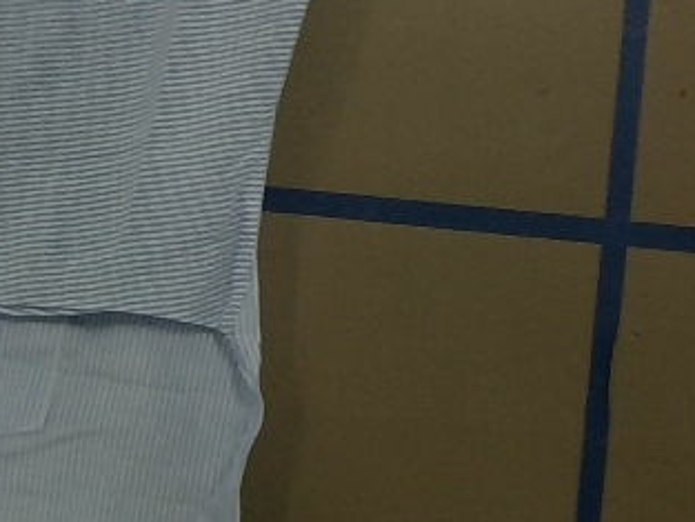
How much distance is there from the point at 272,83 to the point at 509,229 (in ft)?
0.353

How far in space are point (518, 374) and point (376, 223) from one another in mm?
79

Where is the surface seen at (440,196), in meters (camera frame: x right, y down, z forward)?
(0.036, -0.025, 0.401)

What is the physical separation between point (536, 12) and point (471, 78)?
0.037 m

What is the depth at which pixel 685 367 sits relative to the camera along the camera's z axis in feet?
1.337

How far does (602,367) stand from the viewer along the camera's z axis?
1.328 ft

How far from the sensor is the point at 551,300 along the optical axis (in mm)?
404

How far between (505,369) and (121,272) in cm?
15.1

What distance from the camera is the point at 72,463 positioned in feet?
1.252

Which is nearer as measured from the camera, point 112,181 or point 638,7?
point 112,181

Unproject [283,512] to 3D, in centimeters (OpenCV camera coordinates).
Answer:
(-2.5, 9.6, 39.2)

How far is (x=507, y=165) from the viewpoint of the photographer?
404 millimetres

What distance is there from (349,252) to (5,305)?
133 mm

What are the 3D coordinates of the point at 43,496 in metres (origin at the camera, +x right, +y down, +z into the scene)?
(-0.114, 0.089, 0.380)

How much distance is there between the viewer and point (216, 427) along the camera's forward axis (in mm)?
389

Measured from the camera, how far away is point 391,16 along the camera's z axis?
1.320 feet

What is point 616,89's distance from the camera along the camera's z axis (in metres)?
0.409

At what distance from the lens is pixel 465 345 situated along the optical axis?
0.400 m

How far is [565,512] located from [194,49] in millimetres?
226

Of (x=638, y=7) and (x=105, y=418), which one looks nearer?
(x=105, y=418)
